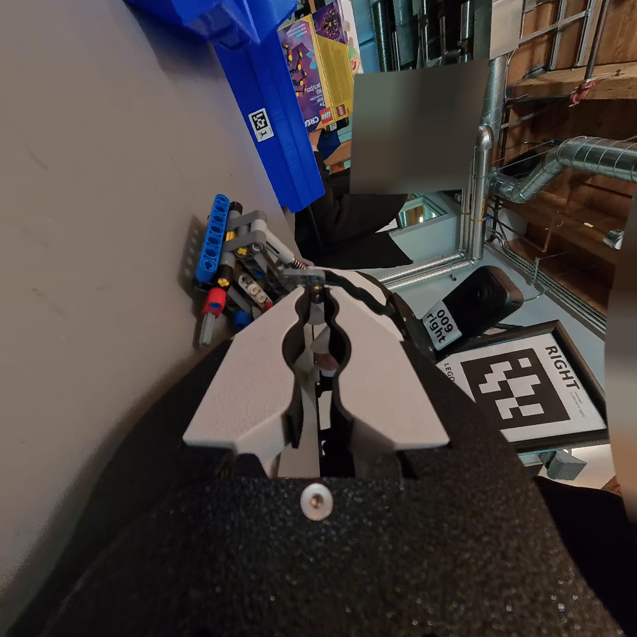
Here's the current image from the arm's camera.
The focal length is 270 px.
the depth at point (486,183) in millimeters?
3047mm
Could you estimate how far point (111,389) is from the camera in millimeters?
79mm
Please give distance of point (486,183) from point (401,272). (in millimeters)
1434mm
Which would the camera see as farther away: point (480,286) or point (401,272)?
point (401,272)
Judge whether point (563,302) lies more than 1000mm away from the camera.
yes
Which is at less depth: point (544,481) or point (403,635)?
point (403,635)
